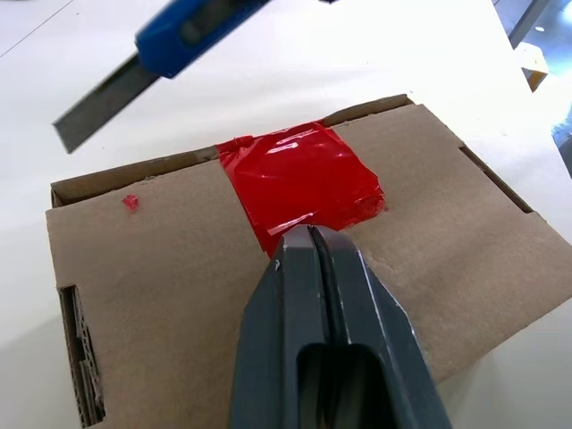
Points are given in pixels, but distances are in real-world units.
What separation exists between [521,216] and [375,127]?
62 millimetres

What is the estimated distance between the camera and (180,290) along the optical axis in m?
0.10

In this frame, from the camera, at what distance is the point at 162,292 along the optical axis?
0.310 ft

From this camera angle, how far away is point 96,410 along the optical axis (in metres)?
0.08

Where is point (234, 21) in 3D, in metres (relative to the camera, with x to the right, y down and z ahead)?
(-0.015, -0.057, 0.103)

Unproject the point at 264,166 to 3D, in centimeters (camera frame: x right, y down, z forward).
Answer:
(-0.7, -1.7, 12.2)

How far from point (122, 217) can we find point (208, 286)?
0.04m

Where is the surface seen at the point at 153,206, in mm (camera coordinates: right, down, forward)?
(-41, -3, 110)

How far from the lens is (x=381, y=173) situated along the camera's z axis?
0.13 m

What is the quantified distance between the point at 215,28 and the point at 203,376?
3.74 inches

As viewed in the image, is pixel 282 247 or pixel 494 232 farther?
pixel 494 232

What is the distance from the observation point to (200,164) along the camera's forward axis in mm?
121

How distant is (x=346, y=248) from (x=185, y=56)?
75mm

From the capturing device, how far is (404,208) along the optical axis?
118 millimetres

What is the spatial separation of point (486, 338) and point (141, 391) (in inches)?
3.49

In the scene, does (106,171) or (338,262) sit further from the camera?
(106,171)

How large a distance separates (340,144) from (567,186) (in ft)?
0.56

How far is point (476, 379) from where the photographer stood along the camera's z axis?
136 millimetres

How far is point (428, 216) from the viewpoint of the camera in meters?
0.12

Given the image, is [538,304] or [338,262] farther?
[538,304]

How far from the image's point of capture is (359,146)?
13.5 centimetres
